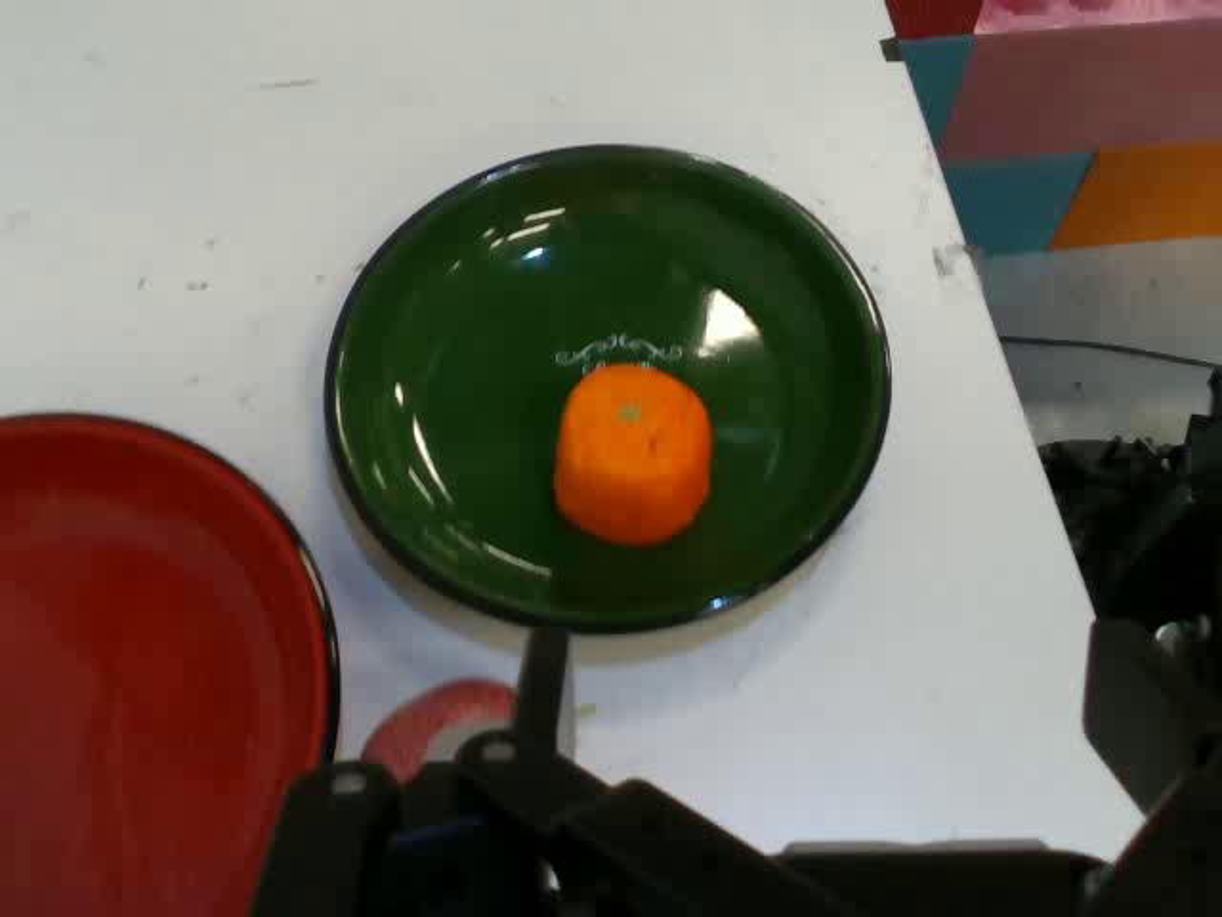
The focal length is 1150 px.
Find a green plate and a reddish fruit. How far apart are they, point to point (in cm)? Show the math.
Green plate: pixel (440, 381), depth ≈ 48.8 cm
Reddish fruit: pixel (436, 721), depth ≈ 37.2 cm
Offset across the image ≈ 11.8 cm
Depth offset = 48.8 − 37.2 = 11.6 cm
Distance = √(offset across the image² + depth offset²) = √(11.8² + 11.6²) = 16.5 cm
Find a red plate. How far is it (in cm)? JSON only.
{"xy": [136, 650], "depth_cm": 43.5}
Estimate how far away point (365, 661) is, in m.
0.436
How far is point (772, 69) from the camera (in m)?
0.572
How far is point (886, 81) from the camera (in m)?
0.565
